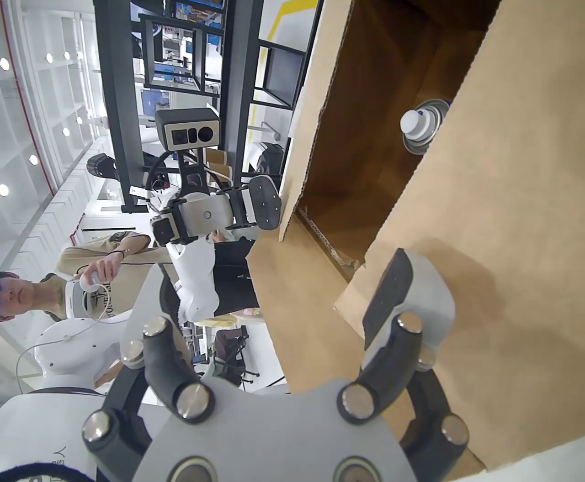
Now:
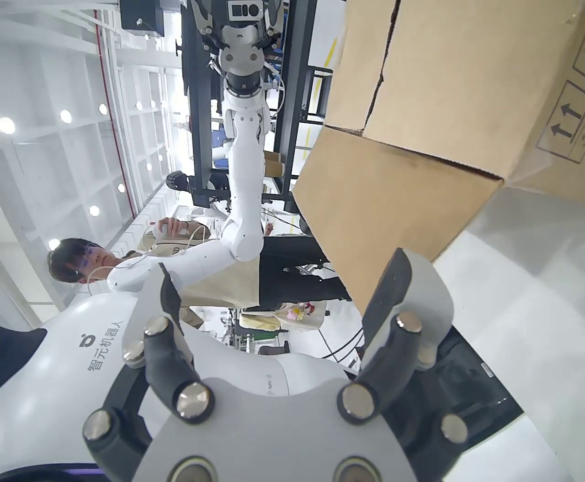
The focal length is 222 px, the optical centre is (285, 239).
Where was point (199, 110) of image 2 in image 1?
[120, 107]
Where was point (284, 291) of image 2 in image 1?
[239, 299]
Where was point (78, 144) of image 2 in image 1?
out of view
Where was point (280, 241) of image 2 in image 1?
[232, 247]
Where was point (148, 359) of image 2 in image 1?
on the gripper
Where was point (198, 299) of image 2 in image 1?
hidden
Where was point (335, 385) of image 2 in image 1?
on the gripper
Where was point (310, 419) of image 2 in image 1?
on the gripper
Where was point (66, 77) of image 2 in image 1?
out of view
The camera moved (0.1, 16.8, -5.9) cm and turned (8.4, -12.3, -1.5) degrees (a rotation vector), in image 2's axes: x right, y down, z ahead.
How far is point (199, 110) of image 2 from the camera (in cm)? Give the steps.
Match in image 1: (120, 107)
Lens distortion: too large to triangulate
Depth by eye ≈ 69.5 cm
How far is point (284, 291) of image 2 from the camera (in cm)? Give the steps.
Match in image 1: (239, 299)
Lens distortion: small
Corrected for the turn = (239, 299) rotated by (-8.4, 12.3, 1.5) degrees = (284, 333)
Disparity in y = 333 − 291 = 42 px
Pixels from centre = 333 − 239 = 94 px
Depth = (focal length × move down − pixels from centre × move ahead) ÷ disparity = (222 × 16.8 − 94 × (-5.9)) ÷ 42 = (3729.6 − (-554.6)) ÷ 42 = 4284.2 ÷ 42 = 102.0 cm
